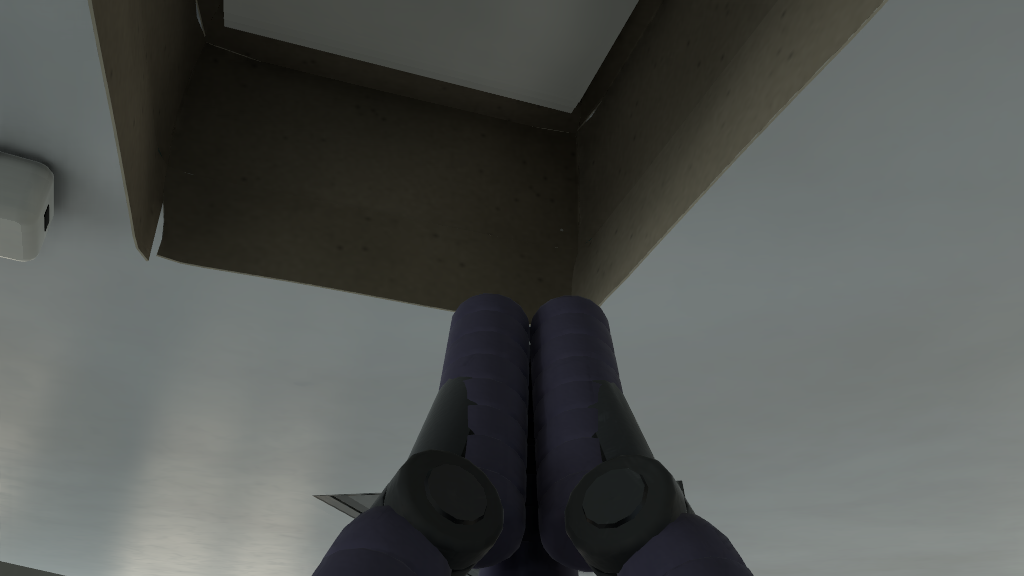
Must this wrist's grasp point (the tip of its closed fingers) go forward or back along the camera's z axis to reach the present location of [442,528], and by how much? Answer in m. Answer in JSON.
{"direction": "back", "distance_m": 0.046}

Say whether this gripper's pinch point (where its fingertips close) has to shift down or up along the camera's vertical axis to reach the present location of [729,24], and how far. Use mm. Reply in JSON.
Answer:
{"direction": "up", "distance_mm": 71}

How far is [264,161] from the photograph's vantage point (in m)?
0.204

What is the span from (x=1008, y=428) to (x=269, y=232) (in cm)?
47.4

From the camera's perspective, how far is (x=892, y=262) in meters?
0.307

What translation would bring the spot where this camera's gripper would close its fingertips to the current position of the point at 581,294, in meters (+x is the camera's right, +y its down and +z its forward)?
(0.015, -0.013, 0.074)

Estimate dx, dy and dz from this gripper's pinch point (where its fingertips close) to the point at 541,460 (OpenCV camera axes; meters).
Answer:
(0.001, 0.008, -0.025)

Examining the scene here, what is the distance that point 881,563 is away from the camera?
0.872 meters

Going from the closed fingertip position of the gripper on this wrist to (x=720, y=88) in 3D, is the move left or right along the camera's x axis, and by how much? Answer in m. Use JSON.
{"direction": "right", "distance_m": 0.040}

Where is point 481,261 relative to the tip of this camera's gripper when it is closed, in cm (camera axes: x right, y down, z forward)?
(-1.1, -2.2, 7.8)

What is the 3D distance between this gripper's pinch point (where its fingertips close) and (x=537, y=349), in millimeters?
7

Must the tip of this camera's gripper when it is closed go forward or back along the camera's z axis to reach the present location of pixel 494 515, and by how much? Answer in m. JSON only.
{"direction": "back", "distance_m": 0.040}

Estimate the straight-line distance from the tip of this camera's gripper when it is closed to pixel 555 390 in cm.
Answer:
1.8

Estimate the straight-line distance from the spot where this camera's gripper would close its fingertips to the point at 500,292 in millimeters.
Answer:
75

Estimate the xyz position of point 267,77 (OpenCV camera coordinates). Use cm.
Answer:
(-6.9, -6.0, 21.7)

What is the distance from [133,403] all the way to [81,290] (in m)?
0.150

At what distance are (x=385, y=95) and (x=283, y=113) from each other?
3.1 centimetres

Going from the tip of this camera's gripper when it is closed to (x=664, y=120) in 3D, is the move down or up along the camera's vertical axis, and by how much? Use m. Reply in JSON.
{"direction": "up", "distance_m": 0.055}

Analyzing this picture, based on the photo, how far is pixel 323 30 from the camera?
0.671 ft

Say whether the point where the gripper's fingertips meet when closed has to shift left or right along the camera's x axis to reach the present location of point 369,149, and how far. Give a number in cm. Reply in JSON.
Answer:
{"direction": "left", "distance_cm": 4.3}
